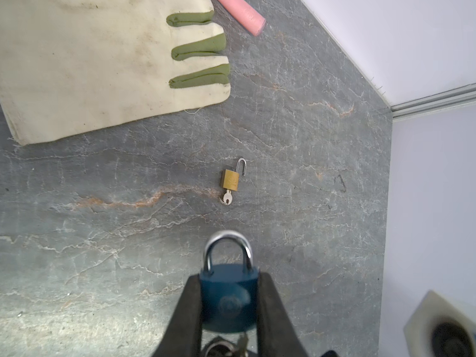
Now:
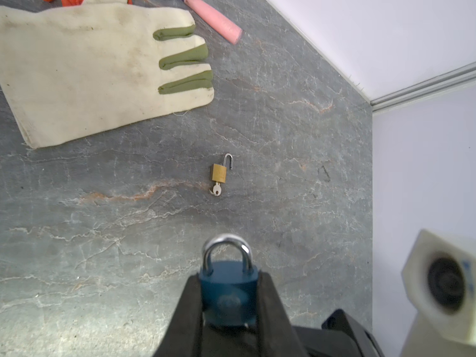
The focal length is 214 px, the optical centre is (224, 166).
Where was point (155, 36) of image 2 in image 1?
[168, 21]
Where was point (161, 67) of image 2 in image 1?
[174, 57]
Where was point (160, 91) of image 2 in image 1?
[171, 85]
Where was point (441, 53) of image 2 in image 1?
out of view
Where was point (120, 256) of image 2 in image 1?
[118, 271]
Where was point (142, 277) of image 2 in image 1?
[140, 294]
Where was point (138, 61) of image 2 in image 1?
[148, 49]
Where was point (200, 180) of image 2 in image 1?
[210, 186]
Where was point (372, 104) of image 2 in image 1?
[393, 109]
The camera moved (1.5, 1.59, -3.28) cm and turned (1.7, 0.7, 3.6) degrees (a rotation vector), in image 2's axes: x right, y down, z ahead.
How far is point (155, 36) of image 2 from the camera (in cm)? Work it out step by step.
Match in image 1: (168, 21)
Lens distortion: small, but non-square pixels can throw off triangulation
Depth by eye ≈ 29.2 cm
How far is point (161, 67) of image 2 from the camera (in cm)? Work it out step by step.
Match in image 1: (174, 57)
Lens distortion: small, but non-square pixels can throw off triangulation
Depth by eye ≈ 29.9 cm
